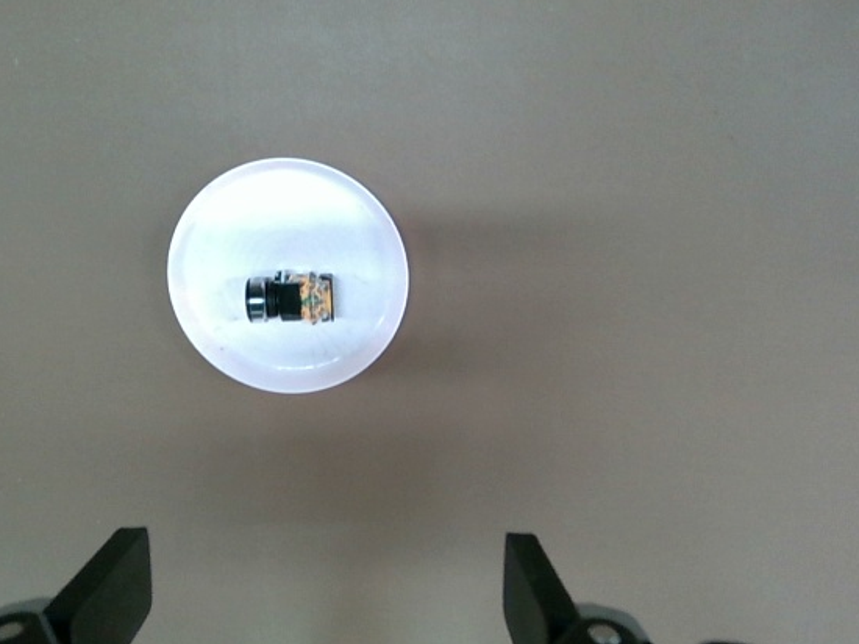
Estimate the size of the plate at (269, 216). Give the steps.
Physical span ~ 18.4 cm
Edges: (167, 275), (408, 275)
Span in the image = 408 - 167 = 241 px
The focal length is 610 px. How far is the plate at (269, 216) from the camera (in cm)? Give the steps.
Distance from the camera = focal length * physical span / span in the image = 610 * 18.4 / 241 = 46.6 cm
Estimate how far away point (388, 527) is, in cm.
55.3
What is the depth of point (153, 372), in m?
0.507
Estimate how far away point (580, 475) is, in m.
0.537
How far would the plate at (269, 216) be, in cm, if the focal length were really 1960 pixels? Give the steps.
Distance from the camera = focal length * physical span / span in the image = 1960 * 18.4 / 241 = 149.6 cm
